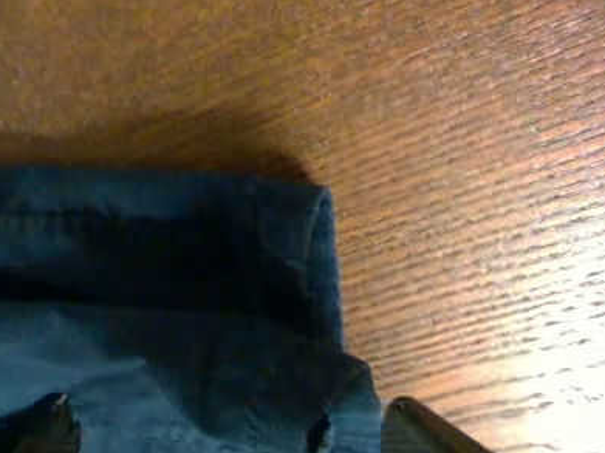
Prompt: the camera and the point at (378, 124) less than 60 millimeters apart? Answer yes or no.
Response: No

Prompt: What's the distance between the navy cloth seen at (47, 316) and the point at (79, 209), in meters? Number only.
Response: 0.028

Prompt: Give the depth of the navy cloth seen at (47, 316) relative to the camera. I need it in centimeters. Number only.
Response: 11.2

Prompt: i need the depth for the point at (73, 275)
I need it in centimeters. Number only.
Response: 11.3

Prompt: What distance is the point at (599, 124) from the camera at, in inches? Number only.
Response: 4.2

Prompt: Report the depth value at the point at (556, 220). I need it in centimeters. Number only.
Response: 11.1

